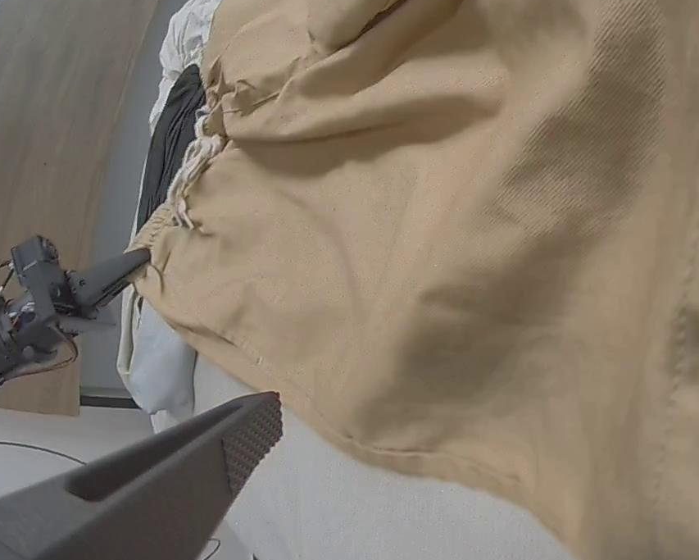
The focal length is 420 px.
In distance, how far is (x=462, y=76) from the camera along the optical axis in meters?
0.146

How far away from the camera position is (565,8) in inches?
3.64

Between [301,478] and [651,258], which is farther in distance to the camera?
[301,478]

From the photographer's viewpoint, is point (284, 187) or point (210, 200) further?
point (210, 200)

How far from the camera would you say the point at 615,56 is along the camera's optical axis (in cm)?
8.1

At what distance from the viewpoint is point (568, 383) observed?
116mm

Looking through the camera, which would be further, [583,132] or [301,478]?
[301,478]

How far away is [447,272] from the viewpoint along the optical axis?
126 millimetres

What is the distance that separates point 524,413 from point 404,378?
46 millimetres

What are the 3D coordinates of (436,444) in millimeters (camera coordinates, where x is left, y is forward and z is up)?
(-31, 163, -65)

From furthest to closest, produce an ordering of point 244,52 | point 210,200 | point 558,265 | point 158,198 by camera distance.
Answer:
point 158,198
point 210,200
point 244,52
point 558,265

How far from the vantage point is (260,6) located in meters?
0.298

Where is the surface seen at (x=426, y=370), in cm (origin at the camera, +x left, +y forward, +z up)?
(-2.6, 15.1, -3.2)

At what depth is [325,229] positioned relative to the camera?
0.244 m

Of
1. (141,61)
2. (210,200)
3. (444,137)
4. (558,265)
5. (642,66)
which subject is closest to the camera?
(642,66)

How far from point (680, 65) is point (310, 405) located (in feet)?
0.753

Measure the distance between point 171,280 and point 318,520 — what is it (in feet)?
0.737

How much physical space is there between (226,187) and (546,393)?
0.291 metres

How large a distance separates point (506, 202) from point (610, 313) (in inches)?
1.68

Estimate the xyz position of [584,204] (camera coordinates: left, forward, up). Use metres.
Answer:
(-0.062, 0.099, 0.019)

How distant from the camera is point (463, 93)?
0.147 metres

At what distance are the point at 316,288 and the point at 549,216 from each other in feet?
0.514

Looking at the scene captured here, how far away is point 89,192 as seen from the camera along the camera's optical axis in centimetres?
91.0
